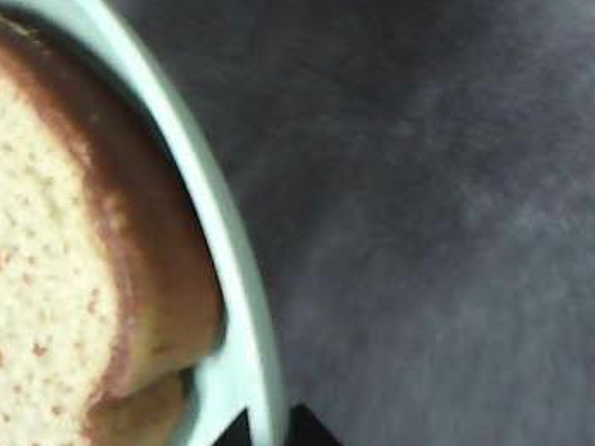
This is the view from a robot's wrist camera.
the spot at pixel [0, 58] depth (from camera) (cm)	13.6
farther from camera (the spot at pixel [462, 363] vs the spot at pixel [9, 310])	spot at pixel [462, 363]
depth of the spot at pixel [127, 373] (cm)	12.7
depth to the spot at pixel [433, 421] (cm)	18.8
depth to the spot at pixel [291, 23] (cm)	21.7
